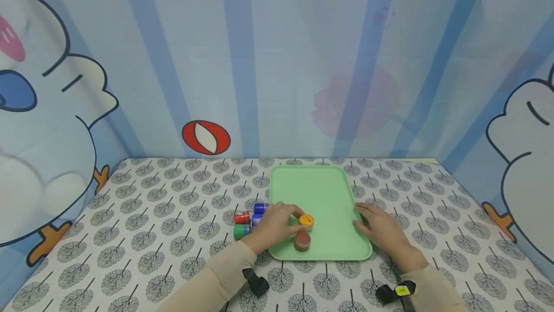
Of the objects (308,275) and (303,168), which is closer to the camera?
(308,275)

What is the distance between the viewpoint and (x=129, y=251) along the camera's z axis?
46.7 centimetres

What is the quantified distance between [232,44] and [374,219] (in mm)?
515

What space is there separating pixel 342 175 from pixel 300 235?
26.2 centimetres

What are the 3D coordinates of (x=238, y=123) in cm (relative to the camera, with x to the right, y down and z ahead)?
(-11.1, -10.2, 62.6)

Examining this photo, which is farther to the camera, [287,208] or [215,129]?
[215,129]

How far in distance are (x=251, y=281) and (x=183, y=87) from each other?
0.50m

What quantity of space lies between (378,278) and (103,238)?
1.905 feet

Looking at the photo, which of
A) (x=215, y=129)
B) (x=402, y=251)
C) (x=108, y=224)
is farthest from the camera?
(x=215, y=129)

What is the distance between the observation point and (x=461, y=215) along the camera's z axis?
1.824 ft

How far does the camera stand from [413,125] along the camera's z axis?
0.65 metres

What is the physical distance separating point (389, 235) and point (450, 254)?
0.16m

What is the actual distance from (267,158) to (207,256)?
13.58 inches

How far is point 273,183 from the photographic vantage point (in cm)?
61.9

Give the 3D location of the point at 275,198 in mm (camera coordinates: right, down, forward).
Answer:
(-5, 120, 576)

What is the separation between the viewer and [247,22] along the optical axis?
18.11 inches

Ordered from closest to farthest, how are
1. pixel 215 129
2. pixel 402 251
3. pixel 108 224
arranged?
pixel 402 251 < pixel 108 224 < pixel 215 129

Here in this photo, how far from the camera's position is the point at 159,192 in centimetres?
59.4

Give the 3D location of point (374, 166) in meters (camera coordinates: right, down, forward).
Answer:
(0.302, 0.034, 0.695)

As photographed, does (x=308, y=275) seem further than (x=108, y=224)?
No

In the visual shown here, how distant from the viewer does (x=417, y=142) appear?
2.247 ft

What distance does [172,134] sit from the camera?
26.03 inches

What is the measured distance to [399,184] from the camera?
636 mm
